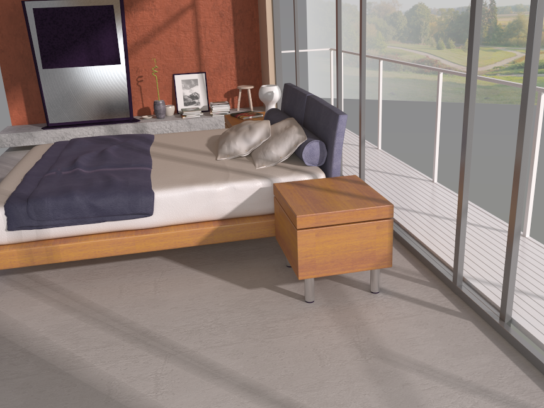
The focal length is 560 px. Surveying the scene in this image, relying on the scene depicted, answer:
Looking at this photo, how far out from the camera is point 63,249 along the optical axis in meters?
3.49

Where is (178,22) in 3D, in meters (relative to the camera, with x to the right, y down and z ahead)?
(-1.28, -2.49, 7.65)

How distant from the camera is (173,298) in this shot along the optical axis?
133 inches

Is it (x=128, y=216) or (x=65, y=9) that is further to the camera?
(x=65, y=9)

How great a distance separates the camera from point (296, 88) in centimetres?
488

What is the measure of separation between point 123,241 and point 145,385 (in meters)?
1.17

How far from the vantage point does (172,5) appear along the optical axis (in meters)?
7.57

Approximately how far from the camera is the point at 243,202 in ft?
12.1

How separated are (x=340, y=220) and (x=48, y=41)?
550cm

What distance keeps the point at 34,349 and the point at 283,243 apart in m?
1.51

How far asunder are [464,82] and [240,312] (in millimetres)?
21536

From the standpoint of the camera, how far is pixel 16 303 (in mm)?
3413

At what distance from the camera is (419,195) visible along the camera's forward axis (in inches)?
186

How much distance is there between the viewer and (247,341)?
290 cm

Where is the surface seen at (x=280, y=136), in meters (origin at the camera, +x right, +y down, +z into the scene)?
(0.06, -0.49, 4.09)

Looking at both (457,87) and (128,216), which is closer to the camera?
(128,216)

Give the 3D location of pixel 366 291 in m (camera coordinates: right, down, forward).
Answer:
(0.56, 0.53, 3.34)

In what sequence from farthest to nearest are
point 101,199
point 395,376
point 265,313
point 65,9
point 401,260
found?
point 65,9
point 401,260
point 101,199
point 265,313
point 395,376

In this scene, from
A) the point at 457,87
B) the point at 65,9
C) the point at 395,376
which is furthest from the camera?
the point at 457,87

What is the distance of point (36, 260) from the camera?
3480mm

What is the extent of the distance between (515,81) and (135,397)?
72.9 feet

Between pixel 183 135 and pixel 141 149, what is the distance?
600 mm
